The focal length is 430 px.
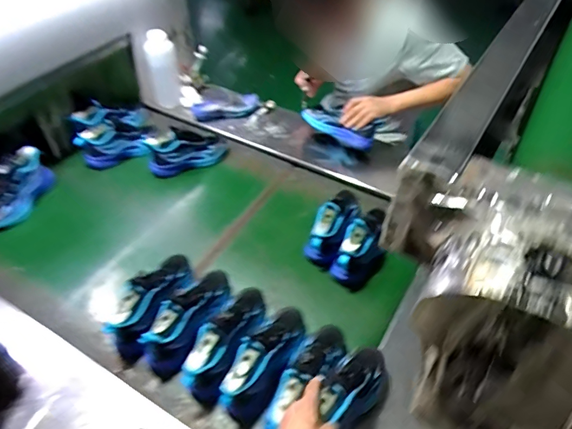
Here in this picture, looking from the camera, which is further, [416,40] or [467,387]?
[416,40]

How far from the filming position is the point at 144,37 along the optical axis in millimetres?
1513

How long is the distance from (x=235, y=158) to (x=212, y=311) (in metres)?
0.653

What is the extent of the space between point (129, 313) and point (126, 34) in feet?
3.571

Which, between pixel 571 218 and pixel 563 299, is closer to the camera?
pixel 563 299

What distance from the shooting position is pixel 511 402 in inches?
12.33

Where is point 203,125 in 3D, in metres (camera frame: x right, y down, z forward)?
(-0.298, -0.320, 1.562)

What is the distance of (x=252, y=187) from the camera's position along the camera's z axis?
4.830ft

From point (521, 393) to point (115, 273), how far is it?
1216 mm

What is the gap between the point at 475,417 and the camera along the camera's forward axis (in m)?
0.353

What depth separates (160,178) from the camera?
1435mm

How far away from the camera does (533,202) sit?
0.299 meters

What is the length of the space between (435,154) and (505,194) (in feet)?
0.188

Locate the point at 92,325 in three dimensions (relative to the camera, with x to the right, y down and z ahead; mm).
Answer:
(-435, 251, 975)

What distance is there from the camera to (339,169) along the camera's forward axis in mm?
1442

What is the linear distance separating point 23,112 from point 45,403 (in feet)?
3.283

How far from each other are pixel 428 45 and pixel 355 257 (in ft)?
2.265

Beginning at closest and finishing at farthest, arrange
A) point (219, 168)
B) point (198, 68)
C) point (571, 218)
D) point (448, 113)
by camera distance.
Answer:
point (571, 218) → point (448, 113) → point (219, 168) → point (198, 68)

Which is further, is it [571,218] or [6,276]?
[6,276]

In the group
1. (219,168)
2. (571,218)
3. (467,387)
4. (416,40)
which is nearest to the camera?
(571,218)

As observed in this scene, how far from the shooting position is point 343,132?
1385mm

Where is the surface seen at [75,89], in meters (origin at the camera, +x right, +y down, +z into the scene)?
(-0.756, -0.448, 1.554)

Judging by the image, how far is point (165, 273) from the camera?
3.340ft
